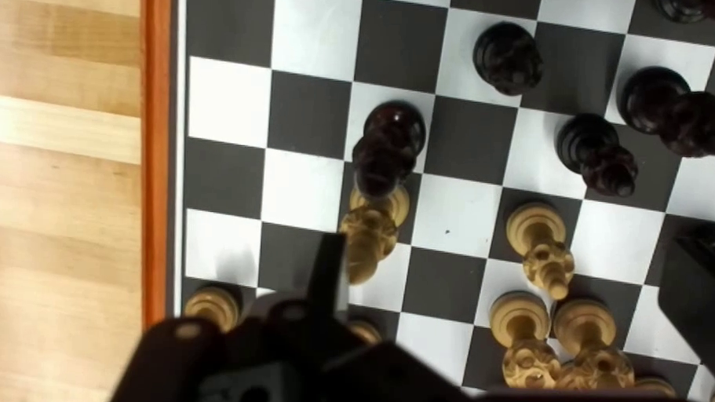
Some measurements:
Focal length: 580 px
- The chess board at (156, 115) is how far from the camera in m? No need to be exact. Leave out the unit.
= 0.30
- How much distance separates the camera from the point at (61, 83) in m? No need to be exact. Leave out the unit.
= 0.32
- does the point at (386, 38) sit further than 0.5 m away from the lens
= Nope.
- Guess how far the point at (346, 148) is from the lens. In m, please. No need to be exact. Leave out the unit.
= 0.29
